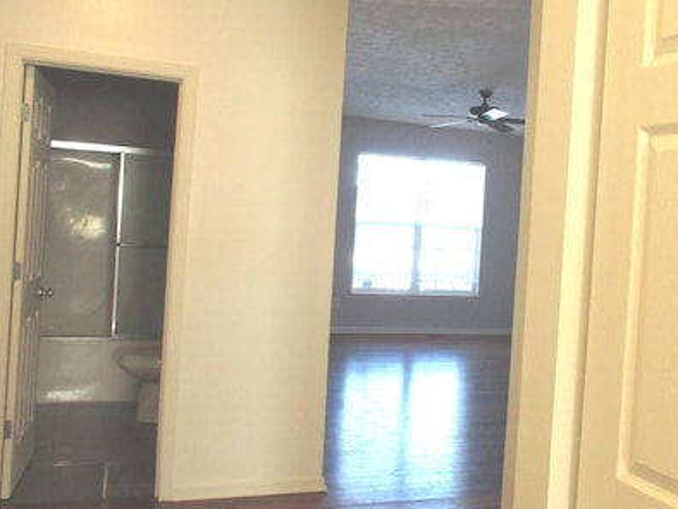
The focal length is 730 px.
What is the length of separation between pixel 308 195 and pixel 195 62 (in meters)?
0.85

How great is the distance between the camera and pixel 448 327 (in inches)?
370

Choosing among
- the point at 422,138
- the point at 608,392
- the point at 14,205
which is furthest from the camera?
the point at 422,138

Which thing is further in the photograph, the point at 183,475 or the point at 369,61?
the point at 369,61

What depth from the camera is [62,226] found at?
18.2ft

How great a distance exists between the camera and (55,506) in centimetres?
353

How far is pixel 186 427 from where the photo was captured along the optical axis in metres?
3.64

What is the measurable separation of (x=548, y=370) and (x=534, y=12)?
2.20 m

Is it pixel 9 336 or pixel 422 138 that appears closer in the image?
pixel 9 336

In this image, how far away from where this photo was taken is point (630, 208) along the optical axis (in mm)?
1282

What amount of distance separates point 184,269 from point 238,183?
495 millimetres

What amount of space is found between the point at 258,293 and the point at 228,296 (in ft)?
0.51

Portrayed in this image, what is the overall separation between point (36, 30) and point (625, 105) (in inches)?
114

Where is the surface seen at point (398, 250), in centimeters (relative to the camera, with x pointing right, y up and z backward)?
(76, 6, -917)

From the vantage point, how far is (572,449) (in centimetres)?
142

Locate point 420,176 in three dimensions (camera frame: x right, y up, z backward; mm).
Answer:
(1051, 1005, -9201)

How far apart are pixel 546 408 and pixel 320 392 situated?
2.49 metres

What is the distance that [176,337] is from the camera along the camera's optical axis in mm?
3586

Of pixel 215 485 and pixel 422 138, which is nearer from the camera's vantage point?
pixel 215 485

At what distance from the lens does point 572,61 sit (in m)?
1.38

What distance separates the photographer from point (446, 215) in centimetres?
930

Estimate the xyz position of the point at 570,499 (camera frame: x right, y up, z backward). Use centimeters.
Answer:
(46, -49, -143)

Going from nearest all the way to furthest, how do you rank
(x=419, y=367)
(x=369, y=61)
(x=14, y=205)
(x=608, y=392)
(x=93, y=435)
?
(x=608, y=392) → (x=14, y=205) → (x=93, y=435) → (x=369, y=61) → (x=419, y=367)
